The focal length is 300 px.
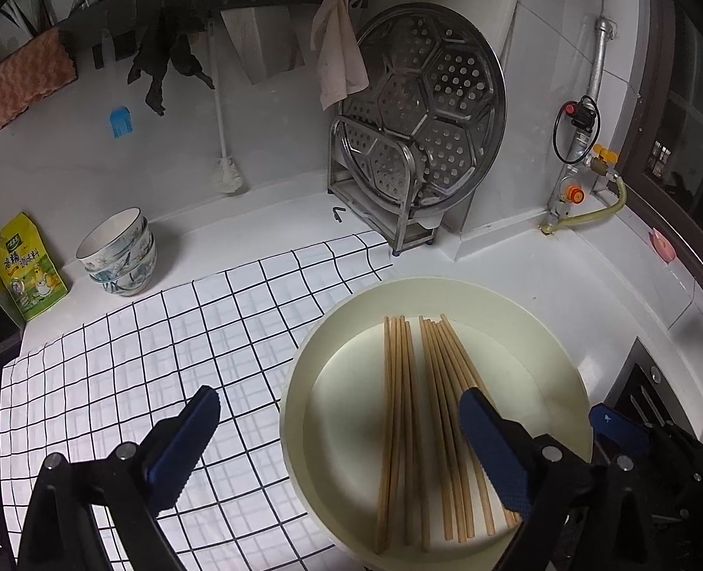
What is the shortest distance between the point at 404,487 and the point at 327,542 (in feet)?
0.28

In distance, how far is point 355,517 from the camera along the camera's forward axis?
19.1 cm

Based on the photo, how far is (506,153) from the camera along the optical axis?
365 millimetres

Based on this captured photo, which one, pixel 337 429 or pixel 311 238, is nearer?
pixel 337 429

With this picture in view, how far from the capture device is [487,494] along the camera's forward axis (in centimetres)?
20.1

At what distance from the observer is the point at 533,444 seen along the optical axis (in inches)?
2.64

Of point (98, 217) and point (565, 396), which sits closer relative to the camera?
point (565, 396)

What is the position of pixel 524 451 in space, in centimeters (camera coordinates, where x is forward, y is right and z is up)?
(6.5, 5.0, -4.6)

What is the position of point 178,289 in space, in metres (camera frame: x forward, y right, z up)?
(0.344, -0.224, -0.002)

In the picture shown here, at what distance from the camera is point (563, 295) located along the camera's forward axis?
426mm

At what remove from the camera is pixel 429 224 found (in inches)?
15.29

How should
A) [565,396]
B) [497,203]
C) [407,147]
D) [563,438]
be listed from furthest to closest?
[497,203] → [407,147] → [565,396] → [563,438]

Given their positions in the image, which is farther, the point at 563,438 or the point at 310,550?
the point at 563,438

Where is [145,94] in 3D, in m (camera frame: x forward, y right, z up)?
(0.284, -0.284, 0.278)

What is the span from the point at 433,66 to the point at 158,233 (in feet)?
1.59

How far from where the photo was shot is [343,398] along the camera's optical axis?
267 millimetres

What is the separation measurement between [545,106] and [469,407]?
48.2 centimetres

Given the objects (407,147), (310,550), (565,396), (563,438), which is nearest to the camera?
(310,550)

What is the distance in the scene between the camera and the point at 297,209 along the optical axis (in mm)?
525

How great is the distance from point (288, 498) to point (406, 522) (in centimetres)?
10.7

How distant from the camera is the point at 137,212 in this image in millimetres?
338

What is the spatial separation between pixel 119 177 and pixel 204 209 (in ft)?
0.55

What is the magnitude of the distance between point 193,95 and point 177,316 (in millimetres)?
321
